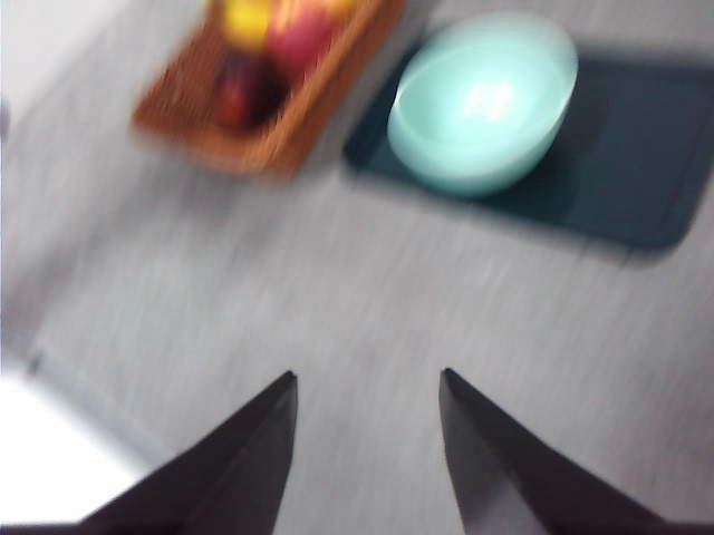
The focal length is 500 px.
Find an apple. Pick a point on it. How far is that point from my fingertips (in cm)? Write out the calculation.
Where the fingertips would meet: at (369, 386), depth ~ 12.3 cm
Apple: at (251, 88), depth ~ 46.2 cm
Forward = object depth - fingertip depth = 46.2 - 12.3 = 33.9 cm
Right of the fingertips ~ -10.6 cm
Down from the fingertips ~ -19.3 cm
Distance = sqrt(forward**2 + right**2 + down**2) = sqrt(33.9**2 + (-10.6)**2 + (-19.3)**2) = 40.4 cm
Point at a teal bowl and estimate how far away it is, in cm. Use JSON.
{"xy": [484, 94], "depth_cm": 39.9}
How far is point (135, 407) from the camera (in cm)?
39.3
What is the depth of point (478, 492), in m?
0.092
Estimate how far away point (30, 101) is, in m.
0.718
